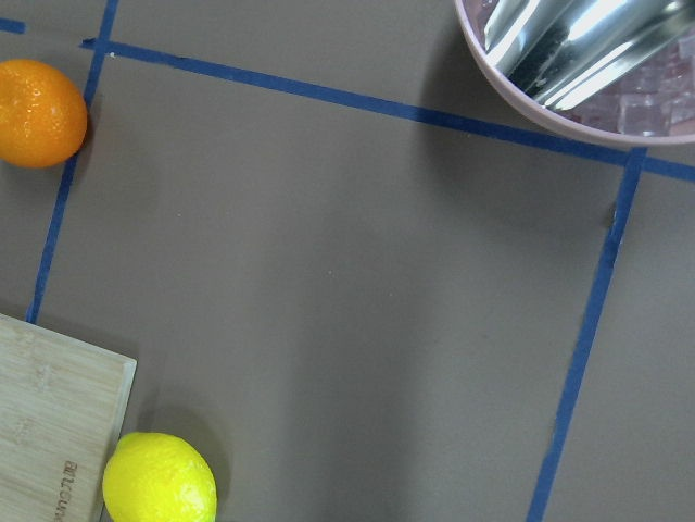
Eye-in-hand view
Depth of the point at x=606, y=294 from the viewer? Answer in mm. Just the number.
332
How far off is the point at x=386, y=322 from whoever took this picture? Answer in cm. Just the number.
35.7
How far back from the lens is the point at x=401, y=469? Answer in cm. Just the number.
35.4
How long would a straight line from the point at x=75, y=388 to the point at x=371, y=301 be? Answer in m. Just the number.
0.237
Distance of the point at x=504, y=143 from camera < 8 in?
no
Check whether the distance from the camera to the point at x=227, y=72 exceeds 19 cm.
yes
